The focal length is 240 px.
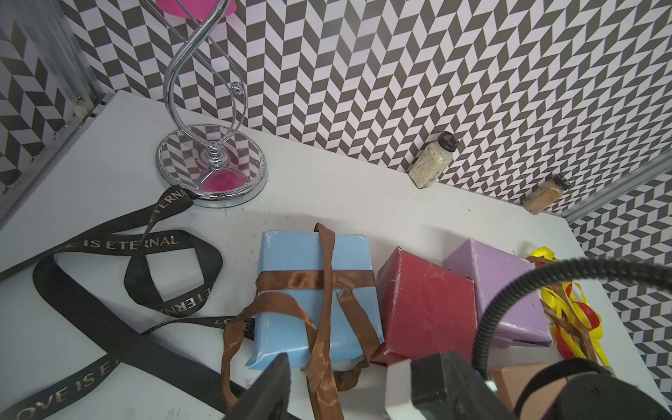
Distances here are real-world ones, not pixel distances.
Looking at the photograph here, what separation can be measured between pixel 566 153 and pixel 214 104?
2.658 ft

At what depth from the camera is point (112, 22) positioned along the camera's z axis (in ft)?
1.100

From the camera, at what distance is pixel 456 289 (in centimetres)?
34.7

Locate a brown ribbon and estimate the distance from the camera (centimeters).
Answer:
(320, 282), 27.6 centimeters

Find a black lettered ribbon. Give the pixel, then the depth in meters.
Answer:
[109, 328], 0.244 meters

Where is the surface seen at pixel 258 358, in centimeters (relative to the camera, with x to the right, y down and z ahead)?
(-8.9, 12.9, 23.2)

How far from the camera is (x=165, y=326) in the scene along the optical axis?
26.6 centimetres

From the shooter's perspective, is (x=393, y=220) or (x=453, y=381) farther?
(x=393, y=220)

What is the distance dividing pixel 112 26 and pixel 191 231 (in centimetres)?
30.2

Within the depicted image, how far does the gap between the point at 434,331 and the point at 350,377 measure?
118mm

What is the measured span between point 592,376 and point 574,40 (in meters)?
0.503

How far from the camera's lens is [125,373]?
0.239 m

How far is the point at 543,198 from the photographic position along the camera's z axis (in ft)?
2.143

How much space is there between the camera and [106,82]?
15.47 inches

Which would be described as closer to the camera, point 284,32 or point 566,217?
point 284,32

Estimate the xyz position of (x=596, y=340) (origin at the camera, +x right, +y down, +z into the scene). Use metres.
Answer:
(0.542, 0.249, 0.512)

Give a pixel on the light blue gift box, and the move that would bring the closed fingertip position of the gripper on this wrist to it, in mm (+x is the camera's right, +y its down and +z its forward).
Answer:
(309, 261), offset (-47, -2, 188)

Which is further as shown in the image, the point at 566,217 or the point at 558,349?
the point at 566,217

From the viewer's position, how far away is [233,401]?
0.810 feet

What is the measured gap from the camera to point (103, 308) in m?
0.250
